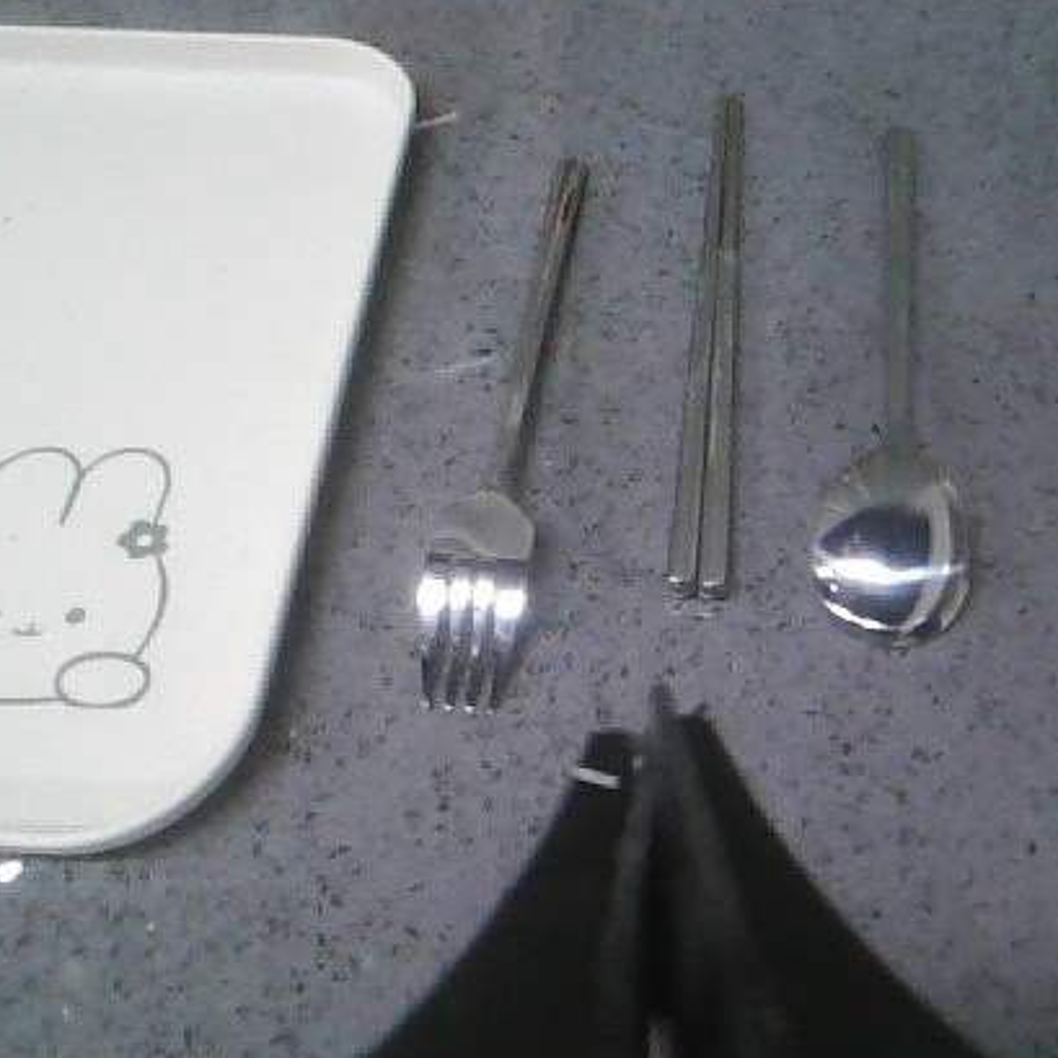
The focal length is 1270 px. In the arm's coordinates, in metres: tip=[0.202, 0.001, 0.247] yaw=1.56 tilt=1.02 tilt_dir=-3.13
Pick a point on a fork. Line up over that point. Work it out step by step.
Fork: pixel (477, 560)
Spot straight below the gripper: below the picture
Gap right in the picture ≈ -0.045 m
Gap up in the picture ≈ 0.122 m
Picture right, in the arm's axes = (cos(yaw), sin(yaw)) = (cos(1.56), sin(1.56)) = (0.011, 1.000)
Picture up, in the arm's axes = (-sin(yaw), cos(yaw)) = (-1.000, 0.011)
Move = gap right × picture right + gap up × picture up = -0.045 × (0.011, 1.000) + 0.122 × (-1.000, 0.011) = (-0.122, -0.044) m
New position = tip + move = (0.202, 0.001) + (-0.122, -0.044) = (0.080, -0.043) m
Distance to move = √((-0.122)² + (-0.044)²) = 0.130 m
Already lined up (within 0.02 m)? 0.130 ≥ 0.02, so no
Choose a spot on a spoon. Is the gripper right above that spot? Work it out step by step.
Spoon: pixel (891, 531)
Spot straight below the gripper: below the picture
Gap right in the picture ≈ 0.053 m
Gap up in the picture ≈ 0.130 m
Picture right, in the arm's axes = (cos(yaw), sin(yaw)) = (cos(1.56), sin(1.56)) = (0.011, 1.000)
Picture up, in the arm's axes = (-sin(yaw), cos(yaw)) = (-1.000, 0.011)
Move = gap right × picture right + gap up × picture up = 0.053 × (0.011, 1.000) + 0.130 × (-1.000, 0.011) = (-0.129, 0.054) m
New position = tip + move = (0.202, 0.001) + (-0.129, 0.054) = (0.073, 0.055) m
Distance to move = √((-0.129)² + 0.054²) = 0.140 m
Lined up (within 0.02 m)? 0.140 ≥ 0.02, so no
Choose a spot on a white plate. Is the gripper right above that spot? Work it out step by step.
White plate: pixel (99, 241)
Spot straight below the gripper: below the picture
Gap right in the picture ≈ -0.161 m
Gap up in the picture ≈ 0.232 m
Picture right, in the arm's axes = (cos(yaw), sin(yaw)) = (cos(1.56), sin(1.56)) = (0.011, 1.000)
Picture up, in the arm's axes = (-sin(yaw), cos(yaw)) = (-1.000, 0.011)
Move = gap right × picture right + gap up × picture up = -0.161 × (0.011, 1.000) + 0.232 × (-1.000, 0.011) = (-0.234, -0.158) m
New position = tip + move = (0.202, 0.001) + (-0.234, -0.158) = (-0.032, -0.157) m
Distance to move = √((-0.234)² + (-0.158)²) = 0.282 m
Lined up (within 0.02 m)? 0.282 ≥ 0.02, so no
